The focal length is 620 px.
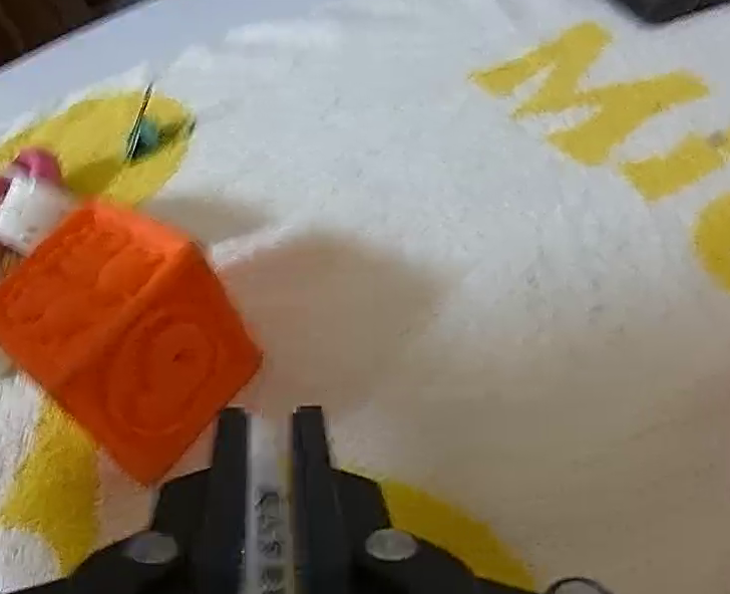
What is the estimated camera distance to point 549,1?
0.277 meters

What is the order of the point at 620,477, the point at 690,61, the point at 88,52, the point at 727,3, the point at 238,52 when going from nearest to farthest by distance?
the point at 620,477
the point at 690,61
the point at 727,3
the point at 238,52
the point at 88,52

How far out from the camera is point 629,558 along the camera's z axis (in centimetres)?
12.0

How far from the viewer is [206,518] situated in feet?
0.278

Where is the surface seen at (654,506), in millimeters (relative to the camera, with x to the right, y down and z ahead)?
(69, 48, 126)

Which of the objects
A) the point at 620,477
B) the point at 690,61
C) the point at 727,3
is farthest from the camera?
the point at 727,3

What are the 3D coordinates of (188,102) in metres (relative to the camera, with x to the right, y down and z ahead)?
(-0.090, -0.101, 0.299)

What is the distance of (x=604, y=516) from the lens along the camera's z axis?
129mm

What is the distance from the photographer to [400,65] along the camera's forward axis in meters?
0.268

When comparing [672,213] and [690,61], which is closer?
[672,213]

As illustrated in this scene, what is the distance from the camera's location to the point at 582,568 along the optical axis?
0.401 ft

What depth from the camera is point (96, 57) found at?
390 mm

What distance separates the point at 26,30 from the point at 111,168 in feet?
5.136

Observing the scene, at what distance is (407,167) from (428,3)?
0.139m

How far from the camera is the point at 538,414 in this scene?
0.149m

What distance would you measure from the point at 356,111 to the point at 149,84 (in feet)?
0.487

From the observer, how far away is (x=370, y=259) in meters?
0.197

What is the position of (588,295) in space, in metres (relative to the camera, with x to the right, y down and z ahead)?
(0.064, 0.000, 0.168)

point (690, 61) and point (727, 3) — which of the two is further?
point (727, 3)

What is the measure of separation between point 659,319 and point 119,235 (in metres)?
0.150

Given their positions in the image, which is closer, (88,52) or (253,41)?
(253,41)

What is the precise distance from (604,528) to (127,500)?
0.126 metres

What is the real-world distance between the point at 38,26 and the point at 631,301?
178.2 cm
